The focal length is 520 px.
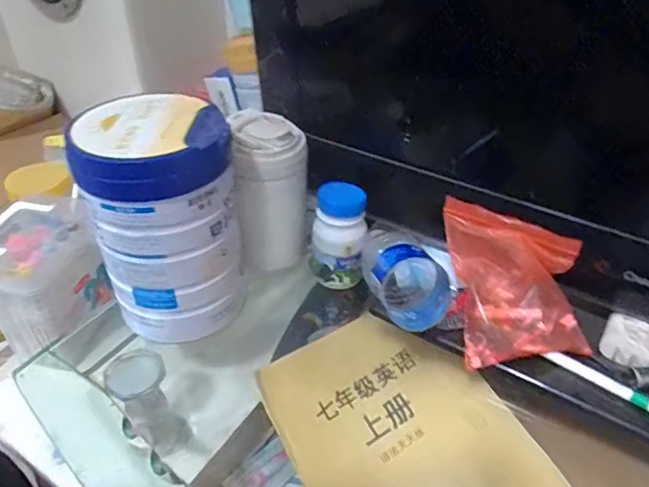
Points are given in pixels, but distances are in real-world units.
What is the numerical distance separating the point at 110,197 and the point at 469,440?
394 millimetres

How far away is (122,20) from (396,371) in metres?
0.680

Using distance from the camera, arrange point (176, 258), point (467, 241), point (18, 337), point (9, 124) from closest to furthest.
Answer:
point (176, 258)
point (467, 241)
point (18, 337)
point (9, 124)

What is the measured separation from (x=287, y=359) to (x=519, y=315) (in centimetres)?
23.5

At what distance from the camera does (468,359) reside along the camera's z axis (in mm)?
448

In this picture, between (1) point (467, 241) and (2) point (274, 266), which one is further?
(2) point (274, 266)

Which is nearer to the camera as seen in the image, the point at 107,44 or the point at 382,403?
the point at 382,403

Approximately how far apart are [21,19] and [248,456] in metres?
0.688

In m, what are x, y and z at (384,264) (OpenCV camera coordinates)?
(0.051, 0.017, 0.440)

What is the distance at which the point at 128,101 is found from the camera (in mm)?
445

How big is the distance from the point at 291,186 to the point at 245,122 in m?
0.077

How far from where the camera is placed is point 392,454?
51.7 centimetres

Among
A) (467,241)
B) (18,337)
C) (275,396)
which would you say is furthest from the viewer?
(18,337)

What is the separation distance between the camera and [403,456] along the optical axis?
0.514 m

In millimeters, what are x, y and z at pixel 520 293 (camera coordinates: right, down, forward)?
(174, 45, 458)

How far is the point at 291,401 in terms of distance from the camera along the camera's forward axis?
528 millimetres

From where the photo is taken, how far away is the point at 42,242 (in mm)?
526

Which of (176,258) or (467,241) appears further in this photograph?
(467,241)

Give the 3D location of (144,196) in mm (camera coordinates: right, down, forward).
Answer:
(-134, -35, 386)

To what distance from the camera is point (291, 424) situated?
0.520m

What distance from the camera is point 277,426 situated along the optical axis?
0.521 metres

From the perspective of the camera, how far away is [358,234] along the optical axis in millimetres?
514

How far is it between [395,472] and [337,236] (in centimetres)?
23.9
